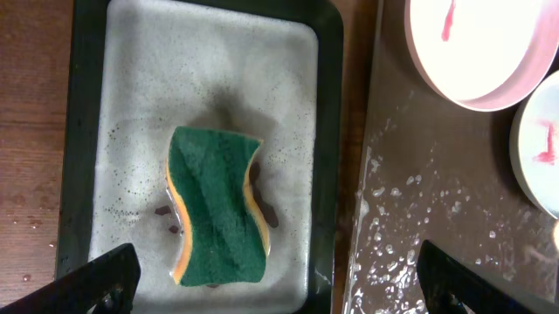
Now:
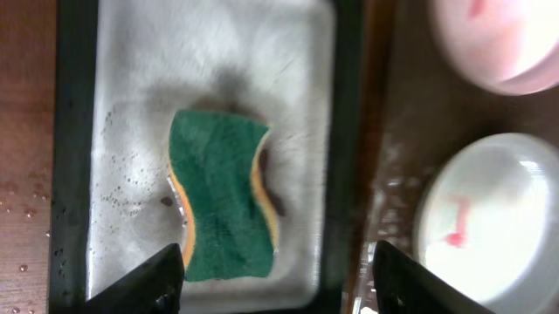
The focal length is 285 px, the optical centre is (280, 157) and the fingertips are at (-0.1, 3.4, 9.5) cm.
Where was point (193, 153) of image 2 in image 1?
[190, 166]
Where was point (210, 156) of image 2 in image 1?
[205, 169]
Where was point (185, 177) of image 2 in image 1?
[183, 188]
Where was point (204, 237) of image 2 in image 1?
[200, 244]
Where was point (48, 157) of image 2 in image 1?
[55, 171]
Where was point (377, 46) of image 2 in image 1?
[357, 68]
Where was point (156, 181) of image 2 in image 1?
[153, 192]
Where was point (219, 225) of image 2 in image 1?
[214, 232]
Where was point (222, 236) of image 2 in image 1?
[217, 243]
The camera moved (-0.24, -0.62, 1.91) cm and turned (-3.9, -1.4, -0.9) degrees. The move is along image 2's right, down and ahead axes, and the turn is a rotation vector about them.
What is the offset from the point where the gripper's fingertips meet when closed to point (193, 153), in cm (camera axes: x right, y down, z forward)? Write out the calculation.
Same point in image 1: (190, 166)
Lens distortion: small
Without the rotation = (190, 166) rotated by (3.9, 1.4, 0.9) degrees = (198, 145)
Disparity in y = 145 − 153 = -8 px, too small to triangulate
Depth by eye ≈ 19.2 cm
Right of the camera = (x − centre x) × depth / focal length = (193 − 280) × 19.2 / 285 = -5.9 cm
Down from the camera = (y − centre y) × depth / focal length = (153 − 157) × 19.2 / 285 = -0.3 cm
From the fingertips = (right, down, depth) − fingertips = (-5.9, -0.3, 19.2) − (-0.1, 3.4, 9.5) = (-5.8, -3.7, 9.7) cm
Between the fingers? no
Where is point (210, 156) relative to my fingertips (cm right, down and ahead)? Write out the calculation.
Same point in image 1: (205, 169)
Lens distortion: small
Without the rotation = (205, 169) rotated by (3.9, 1.4, 0.9) degrees = (212, 148)
Disparity in y = 148 − 156 = -8 px, too small to triangulate
Depth by eye ≈ 19.5 cm
Right of the camera = (x − centre x) × depth / focal length = (210 − 280) × 19.5 / 285 = -4.8 cm
Down from the camera = (y − centre y) × depth / focal length = (156 − 157) × 19.5 / 285 = -0.1 cm
From the fingertips = (right, down, depth) − fingertips = (-4.8, -0.1, 19.5) − (-0.1, 3.4, 9.5) = (-4.7, -3.5, 10.0) cm
Between the fingers? no
